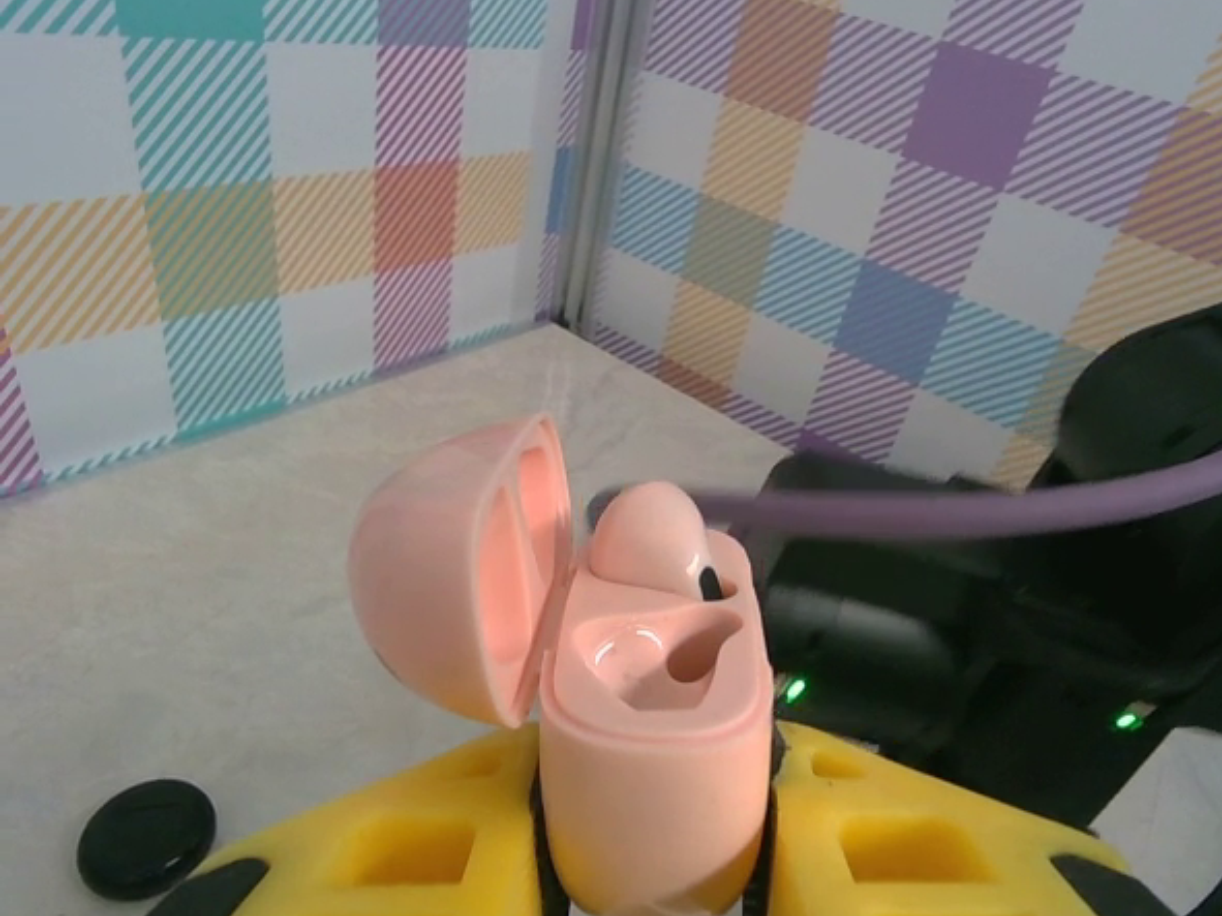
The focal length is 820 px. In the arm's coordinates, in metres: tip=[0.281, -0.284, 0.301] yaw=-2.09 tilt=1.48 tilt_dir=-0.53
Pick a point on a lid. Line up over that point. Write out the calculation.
Lid: at (462, 544)
Spot straight below the gripper: (656, 773)
Error right in the image ≈ -0.023 m
Error up in the image ≈ -0.006 m, ignoring height (the point only appears above the landing spot because of the viewpoint)
Image right, in the arm's axes = (cos(yaw), sin(yaw)) = (cos(-2.09), sin(-2.09)) = (-0.496, -0.868)
Image up, in the arm's axes = (-sin(yaw), cos(yaw)) = (0.868, -0.496)
Move = error right × image right + error up × image up = -0.023 × (-0.496, -0.868) + (-0.006) × (0.868, -0.496) = (0.006, 0.023) m
Goal = tip + move = (0.281, -0.284) + (0.006, 0.023) = (0.287, -0.261) m
Distance to move = √(0.006² + 0.023²) = 0.024 m
Lined up before moving (within 0.02 m)? 0.024 ≥ 0.02, so no
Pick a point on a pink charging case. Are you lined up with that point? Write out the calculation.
Pink charging case: at (480, 606)
Spot straight below the gripper: (656, 773)
Error right in the image ≈ -0.021 m
Error up in the image ≈ -0.008 m, ignoring height (the point only appears above the landing spot because of the viewpoint)
Image right, in the arm's axes = (cos(yaw), sin(yaw)) = (cos(-2.09), sin(-2.09)) = (-0.496, -0.868)
Image up, in the arm's axes = (-sin(yaw), cos(yaw)) = (0.868, -0.496)
Move = error right × image right + error up × image up = -0.021 × (-0.496, -0.868) + (-0.008) × (0.868, -0.496) = (0.003, 0.022) m
Goal = tip + move = (0.281, -0.284) + (0.003, 0.022) = (0.284, -0.262) m
Distance to move = √(0.003² + 0.022²) = 0.022 m
Lined up (within 0.02 m)? 0.022 ≥ 0.02, so no
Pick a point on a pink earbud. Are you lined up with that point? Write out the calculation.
Pink earbud: at (650, 540)
Spot straight below the gripper: (656, 773)
Error right in the image ≈ -0.006 m
Error up in the image ≈ 0.008 m
Image right, in the arm's axes = (cos(yaw), sin(yaw)) = (cos(-2.09), sin(-2.09)) = (-0.496, -0.868)
Image up, in the arm's axes = (-sin(yaw), cos(yaw)) = (0.868, -0.496)
Move = error right × image right + error up × image up = -0.006 × (-0.496, -0.868) + 0.008 × (0.868, -0.496) = (0.010, 0.001) m
Goal = tip + move = (0.281, -0.284) + (0.010, 0.001) = (0.291, -0.283) m
Distance to move = √(0.010² + 0.001²) = 0.010 m
Lined up (within 0.02 m)? 0.010 < 0.02, so yes
